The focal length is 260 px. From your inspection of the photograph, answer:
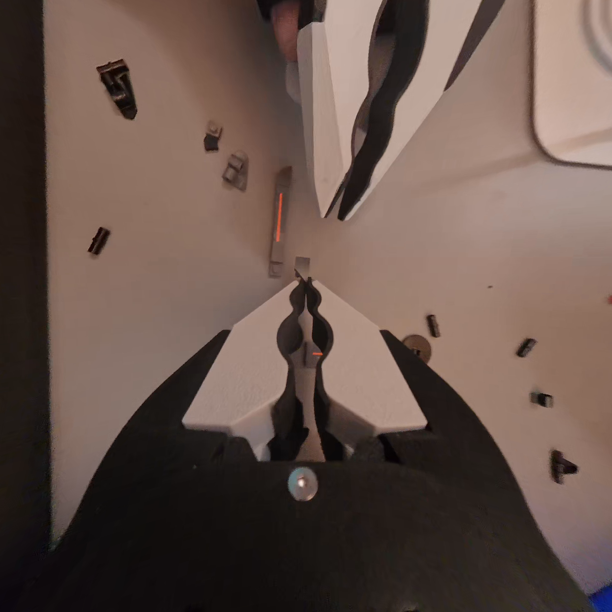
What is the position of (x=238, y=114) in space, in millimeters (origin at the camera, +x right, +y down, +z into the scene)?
(-43, -121, 163)

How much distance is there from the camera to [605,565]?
0.682ft

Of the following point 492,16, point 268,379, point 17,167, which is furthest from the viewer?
point 17,167

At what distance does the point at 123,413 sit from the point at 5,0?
0.737ft

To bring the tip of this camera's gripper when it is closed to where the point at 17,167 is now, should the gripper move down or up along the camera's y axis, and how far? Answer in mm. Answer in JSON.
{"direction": "up", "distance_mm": 58}

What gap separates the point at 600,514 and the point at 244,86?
0.416m

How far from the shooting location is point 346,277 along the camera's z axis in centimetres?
17.5

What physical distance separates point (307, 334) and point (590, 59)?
12.09 inches

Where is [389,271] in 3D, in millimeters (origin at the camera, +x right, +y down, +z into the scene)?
(58, -24, 179)

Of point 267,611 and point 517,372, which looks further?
point 517,372

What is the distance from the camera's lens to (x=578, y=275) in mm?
204

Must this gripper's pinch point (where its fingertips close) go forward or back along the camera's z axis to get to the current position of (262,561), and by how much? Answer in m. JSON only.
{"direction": "back", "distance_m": 0.112}

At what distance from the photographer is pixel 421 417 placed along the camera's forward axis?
66 mm

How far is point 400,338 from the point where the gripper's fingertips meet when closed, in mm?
81

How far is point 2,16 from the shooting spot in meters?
0.130

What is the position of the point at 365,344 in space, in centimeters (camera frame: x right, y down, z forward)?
(2.1, 1.3, 8.9)

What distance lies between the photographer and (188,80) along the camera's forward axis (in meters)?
0.158

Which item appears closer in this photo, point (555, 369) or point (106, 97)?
point (106, 97)

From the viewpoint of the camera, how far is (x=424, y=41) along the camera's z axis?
0.310ft

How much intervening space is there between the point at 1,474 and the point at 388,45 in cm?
27.6

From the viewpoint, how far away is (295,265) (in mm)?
158

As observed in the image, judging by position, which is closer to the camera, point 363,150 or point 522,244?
point 363,150

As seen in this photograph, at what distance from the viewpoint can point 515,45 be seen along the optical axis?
0.194 metres

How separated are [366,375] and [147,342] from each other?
0.454 feet

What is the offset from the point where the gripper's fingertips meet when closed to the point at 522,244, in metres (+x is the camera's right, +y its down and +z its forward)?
(0.165, -0.032, 0.043)

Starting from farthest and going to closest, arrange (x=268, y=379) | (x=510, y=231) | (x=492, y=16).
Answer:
1. (x=510, y=231)
2. (x=492, y=16)
3. (x=268, y=379)

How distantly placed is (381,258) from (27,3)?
0.798 feet
